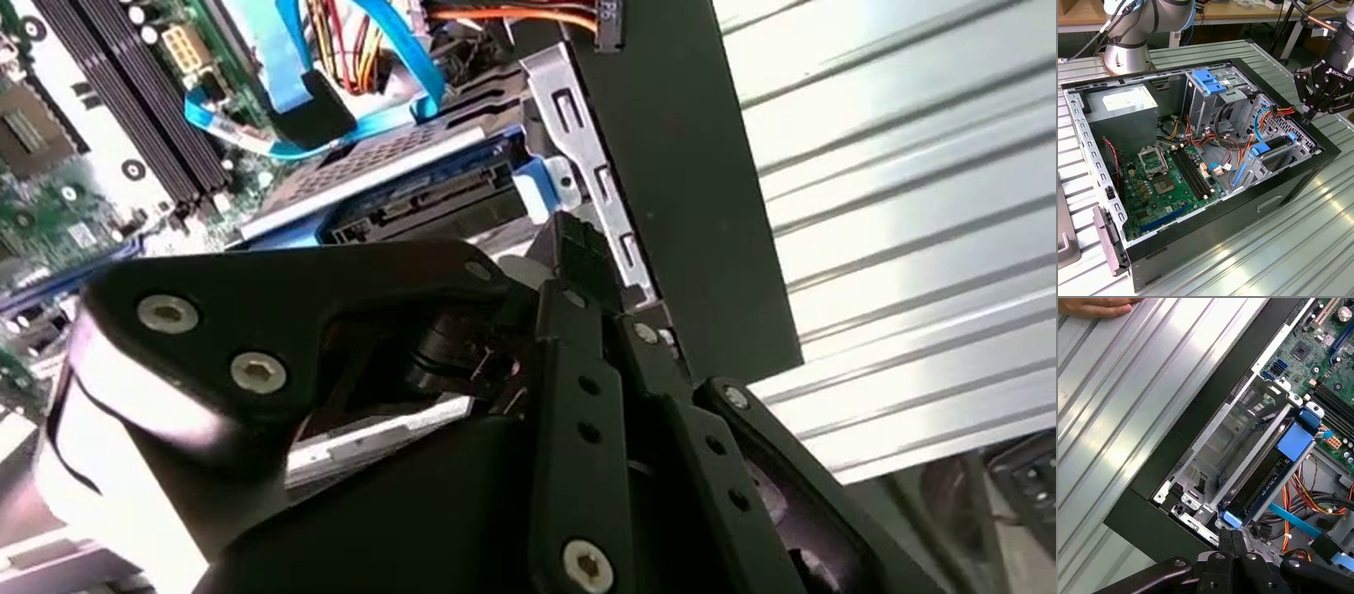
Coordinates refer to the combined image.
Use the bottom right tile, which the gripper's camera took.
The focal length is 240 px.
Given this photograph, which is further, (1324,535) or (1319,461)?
(1319,461)

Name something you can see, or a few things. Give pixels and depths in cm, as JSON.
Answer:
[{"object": "disk", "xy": [1263, 480], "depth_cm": 20.4}, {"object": "ribbed table", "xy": [1097, 420], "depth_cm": 36.3}, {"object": "metal cage", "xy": [1228, 437], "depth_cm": 35.3}]

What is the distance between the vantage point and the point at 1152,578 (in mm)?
93

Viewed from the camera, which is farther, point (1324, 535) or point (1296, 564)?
point (1324, 535)

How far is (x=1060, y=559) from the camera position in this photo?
0.370m

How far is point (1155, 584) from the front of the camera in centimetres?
9.1

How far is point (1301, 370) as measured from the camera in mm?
334

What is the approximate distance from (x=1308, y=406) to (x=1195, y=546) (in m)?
0.144

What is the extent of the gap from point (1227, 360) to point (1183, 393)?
0.604 feet

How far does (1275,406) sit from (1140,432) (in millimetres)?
207

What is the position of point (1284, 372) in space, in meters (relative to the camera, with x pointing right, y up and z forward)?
(0.108, 0.102, 0.334)

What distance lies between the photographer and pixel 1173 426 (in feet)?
0.603

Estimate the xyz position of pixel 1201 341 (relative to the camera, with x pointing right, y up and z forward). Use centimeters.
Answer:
(-0.7, 15.2, 35.6)

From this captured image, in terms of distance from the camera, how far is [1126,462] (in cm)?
36.4

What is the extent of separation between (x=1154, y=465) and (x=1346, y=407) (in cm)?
28.1

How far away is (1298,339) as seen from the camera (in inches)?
13.07

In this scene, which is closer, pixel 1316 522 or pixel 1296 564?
pixel 1296 564

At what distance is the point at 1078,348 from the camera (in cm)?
35.9
